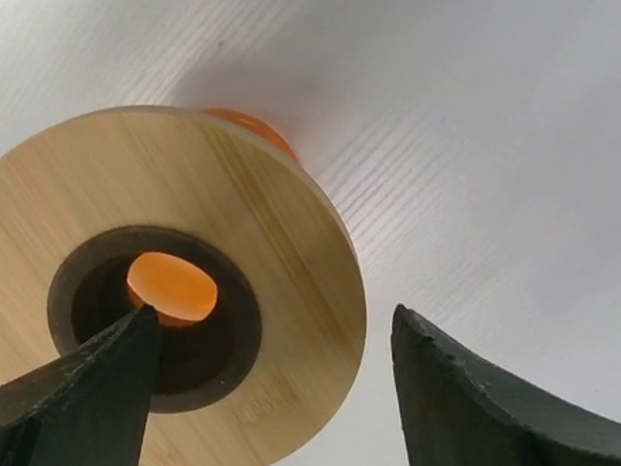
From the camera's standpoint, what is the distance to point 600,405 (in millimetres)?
335

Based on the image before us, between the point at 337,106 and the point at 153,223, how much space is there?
148mm

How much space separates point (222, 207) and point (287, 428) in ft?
0.241

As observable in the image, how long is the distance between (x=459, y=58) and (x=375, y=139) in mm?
53

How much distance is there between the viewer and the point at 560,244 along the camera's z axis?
11.66 inches

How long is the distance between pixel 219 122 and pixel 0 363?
0.324ft

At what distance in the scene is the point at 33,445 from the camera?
7.0 cm

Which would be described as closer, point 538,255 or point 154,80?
point 154,80

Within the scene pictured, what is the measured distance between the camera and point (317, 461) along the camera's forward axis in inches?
13.83

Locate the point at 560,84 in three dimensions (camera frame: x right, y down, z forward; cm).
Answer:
(11.8, -7.0, 26.6)

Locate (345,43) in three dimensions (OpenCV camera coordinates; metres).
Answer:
(0.016, -0.088, 0.259)

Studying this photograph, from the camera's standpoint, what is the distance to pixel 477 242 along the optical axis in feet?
0.971

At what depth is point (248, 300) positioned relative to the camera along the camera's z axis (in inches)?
6.02

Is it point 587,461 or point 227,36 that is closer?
point 587,461

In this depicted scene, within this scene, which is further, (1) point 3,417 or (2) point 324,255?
(2) point 324,255

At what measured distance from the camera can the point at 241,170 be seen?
0.140m

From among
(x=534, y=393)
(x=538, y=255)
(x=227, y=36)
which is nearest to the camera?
(x=534, y=393)

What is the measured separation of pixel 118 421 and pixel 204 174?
62 mm

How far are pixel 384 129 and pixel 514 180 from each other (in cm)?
7.2

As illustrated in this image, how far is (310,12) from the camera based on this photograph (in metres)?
0.254

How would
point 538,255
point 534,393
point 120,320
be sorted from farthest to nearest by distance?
point 538,255
point 120,320
point 534,393

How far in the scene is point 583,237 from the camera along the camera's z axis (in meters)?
0.294

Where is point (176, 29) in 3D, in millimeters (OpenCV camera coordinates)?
(-62, -95, 256)
